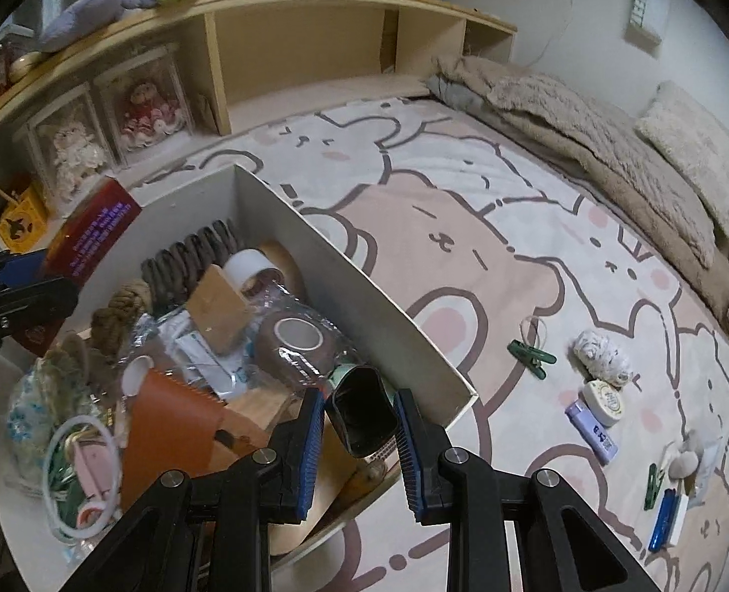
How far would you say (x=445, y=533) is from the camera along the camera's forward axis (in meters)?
0.177

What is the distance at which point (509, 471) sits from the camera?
0.690ft

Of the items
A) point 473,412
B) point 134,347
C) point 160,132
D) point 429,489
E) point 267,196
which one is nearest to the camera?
point 429,489

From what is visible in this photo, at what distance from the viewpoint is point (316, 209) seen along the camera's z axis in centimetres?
38.5

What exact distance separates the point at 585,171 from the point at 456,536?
0.731m

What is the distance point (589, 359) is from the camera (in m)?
0.259

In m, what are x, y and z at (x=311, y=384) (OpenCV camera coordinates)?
(-0.028, 0.048, 0.161)

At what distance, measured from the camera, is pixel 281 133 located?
487mm

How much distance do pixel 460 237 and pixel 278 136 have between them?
35.5cm

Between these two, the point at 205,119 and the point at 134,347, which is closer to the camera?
the point at 134,347

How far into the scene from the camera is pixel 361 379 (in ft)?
0.345

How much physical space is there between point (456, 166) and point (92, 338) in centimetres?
54.9

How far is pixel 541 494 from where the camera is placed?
56 millimetres

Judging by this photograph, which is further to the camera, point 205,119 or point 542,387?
point 205,119

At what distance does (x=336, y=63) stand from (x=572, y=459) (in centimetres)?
102.8

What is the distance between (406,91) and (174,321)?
2.550 feet

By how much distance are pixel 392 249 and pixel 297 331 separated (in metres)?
0.205

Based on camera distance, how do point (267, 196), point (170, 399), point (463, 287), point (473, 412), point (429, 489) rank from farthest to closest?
point (463, 287) > point (473, 412) > point (267, 196) > point (170, 399) > point (429, 489)

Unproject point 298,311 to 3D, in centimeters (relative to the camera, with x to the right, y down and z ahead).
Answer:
(-4.3, 1.0, 20.0)

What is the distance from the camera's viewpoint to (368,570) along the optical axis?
6.16 inches

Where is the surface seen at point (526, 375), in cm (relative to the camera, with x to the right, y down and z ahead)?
(16.2, 7.6, 27.1)

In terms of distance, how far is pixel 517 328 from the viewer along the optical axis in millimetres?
304

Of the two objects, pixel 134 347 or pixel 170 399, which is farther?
pixel 134 347
